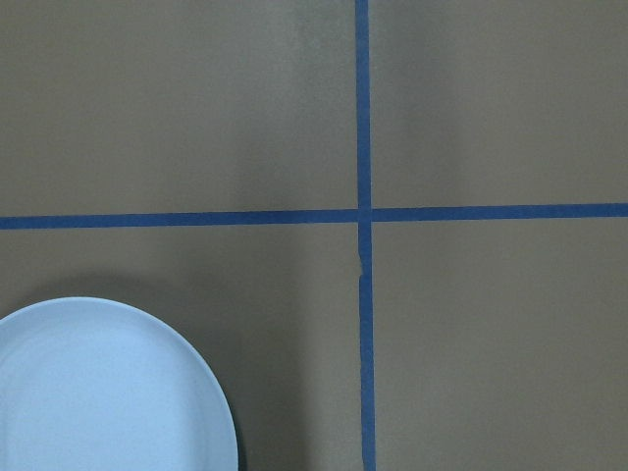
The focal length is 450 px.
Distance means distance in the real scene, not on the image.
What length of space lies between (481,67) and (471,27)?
32 millimetres

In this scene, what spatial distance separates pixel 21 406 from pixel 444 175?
1.219ft

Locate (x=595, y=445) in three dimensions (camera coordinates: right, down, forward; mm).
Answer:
(205, 156, 331)

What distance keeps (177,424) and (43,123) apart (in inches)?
10.24

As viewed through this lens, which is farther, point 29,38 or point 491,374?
point 29,38

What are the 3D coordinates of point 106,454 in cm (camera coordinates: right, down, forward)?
(-15.9, 16.9, 34.5)

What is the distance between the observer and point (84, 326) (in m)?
0.346

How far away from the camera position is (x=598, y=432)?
0.331m

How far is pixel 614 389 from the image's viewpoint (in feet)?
1.089

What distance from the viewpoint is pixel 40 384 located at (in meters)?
0.350

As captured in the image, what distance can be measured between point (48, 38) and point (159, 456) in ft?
1.123

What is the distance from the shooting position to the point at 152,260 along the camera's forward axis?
35.4cm

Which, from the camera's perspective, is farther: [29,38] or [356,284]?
[29,38]

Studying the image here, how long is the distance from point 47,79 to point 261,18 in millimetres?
180

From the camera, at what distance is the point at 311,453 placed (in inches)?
13.43

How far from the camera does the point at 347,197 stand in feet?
1.142

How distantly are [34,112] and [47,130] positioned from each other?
0.063ft

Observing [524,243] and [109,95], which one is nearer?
[524,243]

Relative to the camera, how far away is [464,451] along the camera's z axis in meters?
0.335

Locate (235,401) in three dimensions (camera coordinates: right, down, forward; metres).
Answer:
(-0.061, 0.128, 0.346)

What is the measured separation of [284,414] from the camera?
13.52 inches
